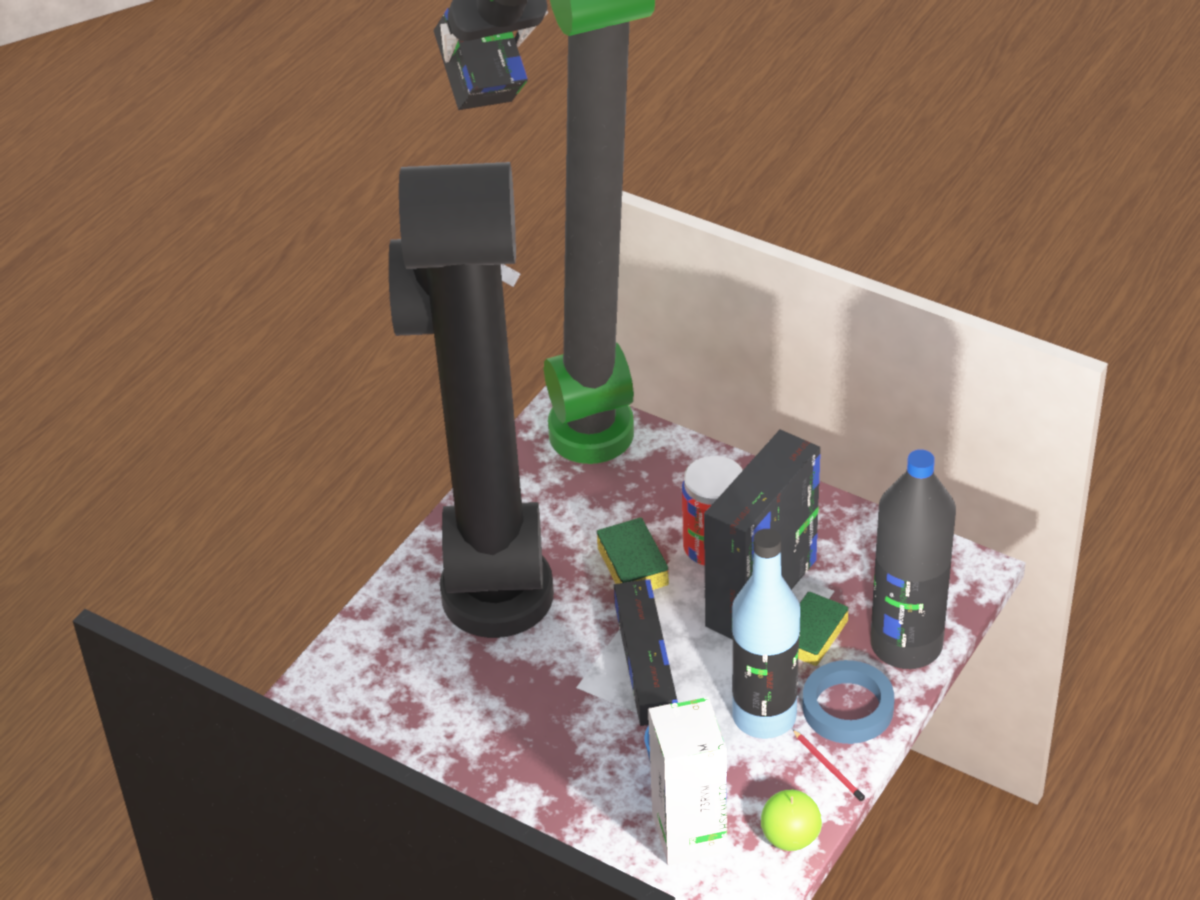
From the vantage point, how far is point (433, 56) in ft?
16.275

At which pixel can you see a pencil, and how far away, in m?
[830, 766], 2.759 m

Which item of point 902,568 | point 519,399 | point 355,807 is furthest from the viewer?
point 519,399

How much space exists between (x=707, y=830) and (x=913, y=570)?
15.12 inches

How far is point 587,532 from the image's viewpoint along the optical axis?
3.050 meters

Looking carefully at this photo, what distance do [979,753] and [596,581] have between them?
0.838 metres

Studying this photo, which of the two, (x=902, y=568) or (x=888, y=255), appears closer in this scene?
(x=902, y=568)

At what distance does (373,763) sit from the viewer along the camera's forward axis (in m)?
2.345

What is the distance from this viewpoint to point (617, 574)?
2.961m

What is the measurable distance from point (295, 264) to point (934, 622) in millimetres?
2010

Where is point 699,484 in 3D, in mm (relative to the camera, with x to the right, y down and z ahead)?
(121, 42, 2926)

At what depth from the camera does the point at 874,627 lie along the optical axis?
9.391 feet

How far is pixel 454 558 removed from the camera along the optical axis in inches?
112.67

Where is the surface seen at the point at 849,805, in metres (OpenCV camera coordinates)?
(0.284, 0.405, 2.729)

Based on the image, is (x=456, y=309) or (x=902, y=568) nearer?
(x=456, y=309)

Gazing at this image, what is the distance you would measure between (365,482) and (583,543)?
1.108 m

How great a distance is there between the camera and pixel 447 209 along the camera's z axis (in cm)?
247.8

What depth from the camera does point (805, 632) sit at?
2.882m
